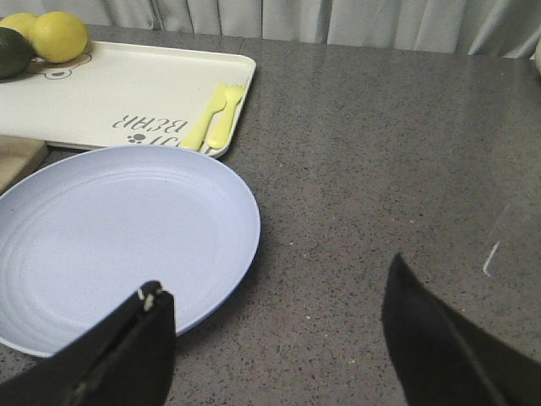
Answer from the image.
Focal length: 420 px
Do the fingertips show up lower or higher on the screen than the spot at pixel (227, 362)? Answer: Higher
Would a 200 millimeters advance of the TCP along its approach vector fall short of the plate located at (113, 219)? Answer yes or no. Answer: Yes
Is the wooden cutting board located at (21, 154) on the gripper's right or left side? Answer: Left
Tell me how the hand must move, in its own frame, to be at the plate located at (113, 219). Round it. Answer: Left: 6 inches, then down: 3 inches, then forward: 10 inches
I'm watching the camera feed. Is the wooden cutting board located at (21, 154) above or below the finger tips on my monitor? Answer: Above
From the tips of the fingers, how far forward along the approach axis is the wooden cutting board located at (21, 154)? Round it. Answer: About 12 inches
